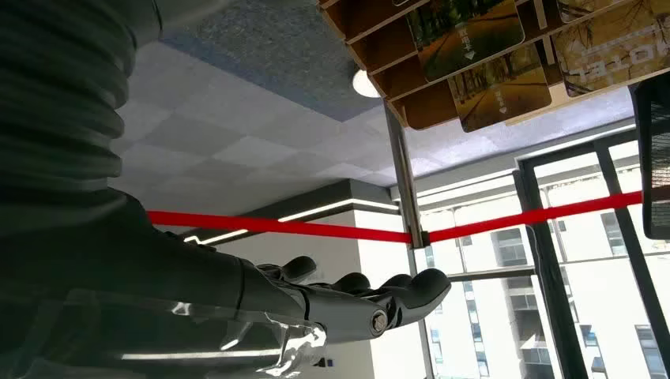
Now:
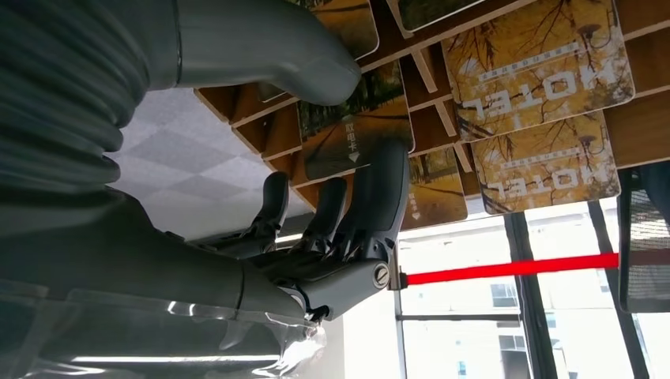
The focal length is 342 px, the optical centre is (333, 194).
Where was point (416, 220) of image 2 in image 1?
[503, 114]
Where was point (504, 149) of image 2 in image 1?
[584, 38]
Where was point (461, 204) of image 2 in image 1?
[545, 92]
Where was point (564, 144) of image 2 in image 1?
[641, 24]
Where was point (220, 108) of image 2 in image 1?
[340, 26]
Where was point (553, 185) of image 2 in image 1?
[631, 62]
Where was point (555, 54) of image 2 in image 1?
out of view
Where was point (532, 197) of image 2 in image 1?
[611, 75]
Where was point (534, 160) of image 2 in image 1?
[612, 43]
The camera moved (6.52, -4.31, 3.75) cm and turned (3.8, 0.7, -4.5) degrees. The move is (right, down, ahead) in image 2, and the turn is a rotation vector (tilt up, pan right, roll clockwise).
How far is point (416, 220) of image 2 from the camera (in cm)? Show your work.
In image 1: (503, 114)
Lens distortion: small
Corrected for the turn = (503, 114) rotated by (-3.8, -0.7, 4.5) degrees = (501, 151)
Disparity in x = 501 − 416 = 85 px
Pixels from centre = 501 − 333 = 168 px
Depth = (focal length × move right − pixels from centre × move ahead) ÷ disparity = (342 × 6.52 − 168 × 3.75) ÷ 85 = (2229.84 − 630) ÷ 85 = 1599.84 ÷ 85 = 18.8 cm
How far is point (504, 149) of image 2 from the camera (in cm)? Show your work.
In image 1: (584, 38)
Lens distortion: small
Corrected for the turn = (584, 38) rotated by (-3.8, -0.7, 4.5) degrees = (582, 85)
Disparity in x = 582 − 504 = 78 px
Pixels from centre = 582 − 333 = 249 px
Depth = (focal length × move right − pixels from centre × move ahead) ÷ disparity = (342 × 6.52 − 249 × 3.75) ÷ 78 = (2229.84 − 933.75) ÷ 78 = 1296.09 ÷ 78 = 16.6 cm
